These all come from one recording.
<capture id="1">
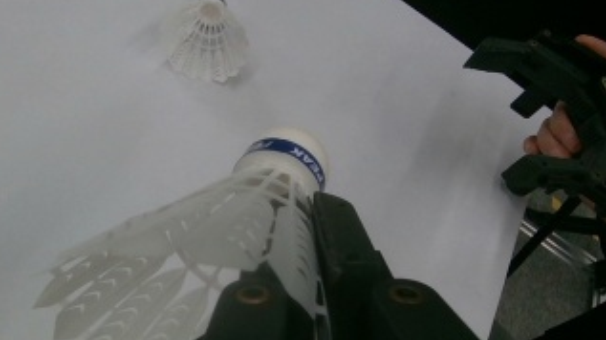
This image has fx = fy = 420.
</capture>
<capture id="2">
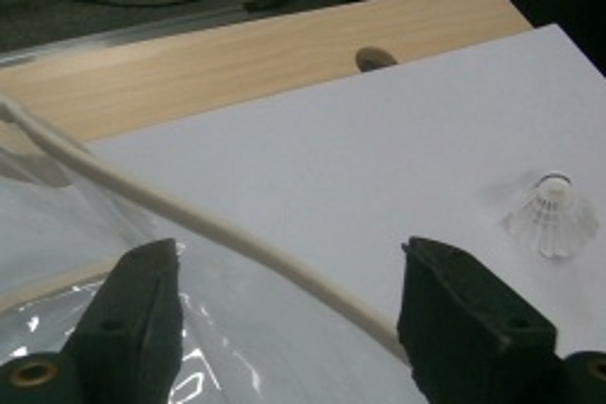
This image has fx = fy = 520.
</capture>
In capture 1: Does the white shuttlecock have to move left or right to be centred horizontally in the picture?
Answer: right
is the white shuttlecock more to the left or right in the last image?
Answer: right
